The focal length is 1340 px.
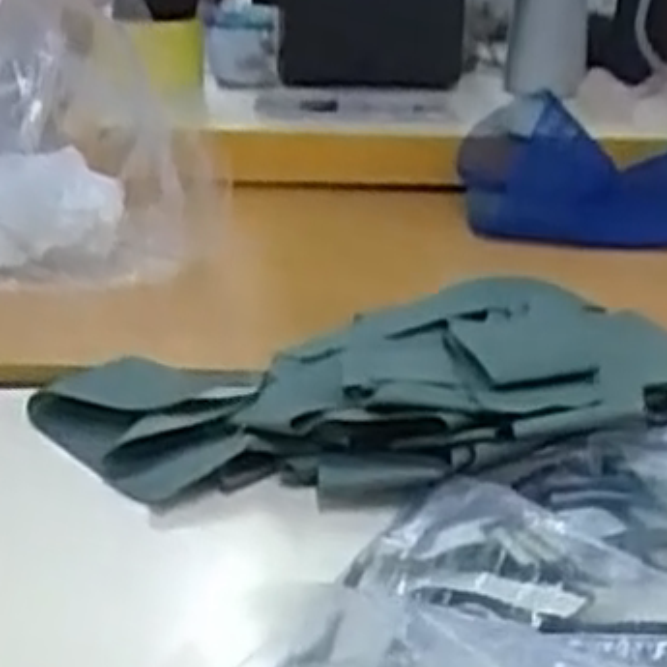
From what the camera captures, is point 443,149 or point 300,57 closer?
point 443,149

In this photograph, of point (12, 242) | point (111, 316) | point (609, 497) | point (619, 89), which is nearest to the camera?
point (609, 497)

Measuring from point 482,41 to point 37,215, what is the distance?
0.699 meters

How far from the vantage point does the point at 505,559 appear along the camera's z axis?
43.1 centimetres

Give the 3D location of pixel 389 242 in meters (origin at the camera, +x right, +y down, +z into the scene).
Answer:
(0.042, -0.068, 1.001)

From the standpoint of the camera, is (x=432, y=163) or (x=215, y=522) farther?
(x=432, y=163)

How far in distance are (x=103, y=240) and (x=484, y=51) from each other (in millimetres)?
666

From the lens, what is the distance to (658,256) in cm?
85.5

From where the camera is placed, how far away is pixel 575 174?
3.083ft

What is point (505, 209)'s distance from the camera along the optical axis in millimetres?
973

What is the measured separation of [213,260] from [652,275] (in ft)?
0.904

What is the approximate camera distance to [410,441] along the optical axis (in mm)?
501

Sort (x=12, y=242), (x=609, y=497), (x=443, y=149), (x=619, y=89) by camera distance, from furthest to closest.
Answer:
1. (x=619, y=89)
2. (x=443, y=149)
3. (x=12, y=242)
4. (x=609, y=497)

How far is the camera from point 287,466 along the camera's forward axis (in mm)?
510

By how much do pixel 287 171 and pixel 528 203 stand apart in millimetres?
182

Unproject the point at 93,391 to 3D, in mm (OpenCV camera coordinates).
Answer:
(-99, 24, 565)

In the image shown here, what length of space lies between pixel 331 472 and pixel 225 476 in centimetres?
4.0

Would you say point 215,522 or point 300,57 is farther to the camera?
point 300,57

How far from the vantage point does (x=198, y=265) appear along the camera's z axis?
82.4 cm

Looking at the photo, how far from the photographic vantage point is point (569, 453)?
0.489 metres

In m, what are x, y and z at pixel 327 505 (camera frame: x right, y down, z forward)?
(-0.002, 0.065, 0.503)

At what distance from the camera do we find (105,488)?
514mm

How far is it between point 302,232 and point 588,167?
21.9 cm
